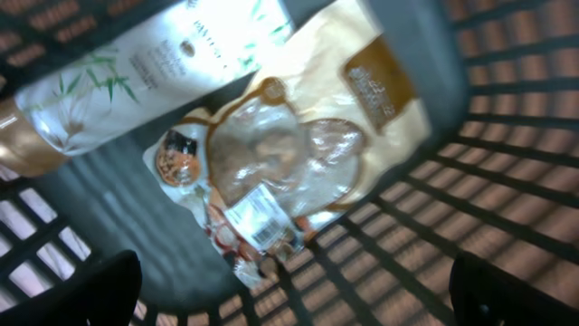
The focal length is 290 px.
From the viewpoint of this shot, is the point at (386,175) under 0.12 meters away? no
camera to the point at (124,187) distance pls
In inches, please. about 8.8 inches
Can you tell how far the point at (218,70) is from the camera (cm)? about 20.5 centimeters
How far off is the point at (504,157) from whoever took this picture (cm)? about 23.0 centimeters
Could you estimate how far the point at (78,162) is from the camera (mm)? about 212 millimeters
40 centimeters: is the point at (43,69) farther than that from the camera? no
